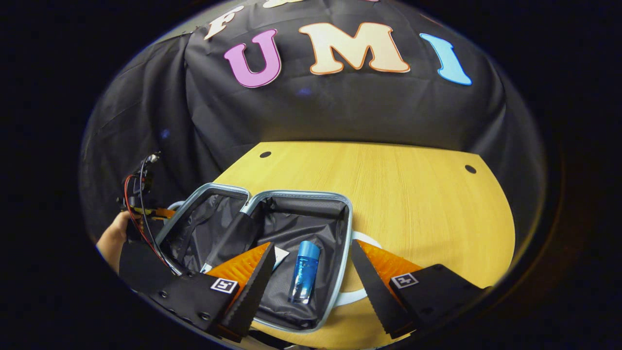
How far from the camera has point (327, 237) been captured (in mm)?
312

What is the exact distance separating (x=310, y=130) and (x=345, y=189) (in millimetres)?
358

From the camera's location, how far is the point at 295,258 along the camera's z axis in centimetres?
28.7

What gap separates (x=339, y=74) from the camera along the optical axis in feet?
1.470

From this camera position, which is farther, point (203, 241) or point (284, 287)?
point (203, 241)

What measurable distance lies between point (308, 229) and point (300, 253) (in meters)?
0.077

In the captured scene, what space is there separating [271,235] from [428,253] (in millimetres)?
366

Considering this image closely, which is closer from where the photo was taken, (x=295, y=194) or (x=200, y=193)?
(x=295, y=194)

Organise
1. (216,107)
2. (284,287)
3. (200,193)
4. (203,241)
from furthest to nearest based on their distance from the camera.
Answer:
(216,107) → (200,193) → (203,241) → (284,287)

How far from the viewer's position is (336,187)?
45.6 centimetres

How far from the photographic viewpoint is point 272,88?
51.5cm

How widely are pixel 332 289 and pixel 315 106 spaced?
25.38 inches

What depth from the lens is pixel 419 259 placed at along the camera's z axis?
232mm

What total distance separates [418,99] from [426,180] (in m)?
0.349

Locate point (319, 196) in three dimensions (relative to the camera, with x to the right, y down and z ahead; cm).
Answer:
(2.0, 4.1, 32.9)

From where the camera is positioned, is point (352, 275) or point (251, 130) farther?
point (251, 130)

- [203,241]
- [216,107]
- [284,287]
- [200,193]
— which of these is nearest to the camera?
[284,287]

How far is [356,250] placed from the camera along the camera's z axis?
0.129 m

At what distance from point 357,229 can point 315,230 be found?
0.097m

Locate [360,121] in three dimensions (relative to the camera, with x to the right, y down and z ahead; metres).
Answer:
(0.201, -0.260, 0.564)

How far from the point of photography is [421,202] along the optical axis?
1.148ft

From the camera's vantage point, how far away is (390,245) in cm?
28.1

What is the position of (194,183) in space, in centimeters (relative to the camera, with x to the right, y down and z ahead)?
(-70.6, 3.4, 76.7)
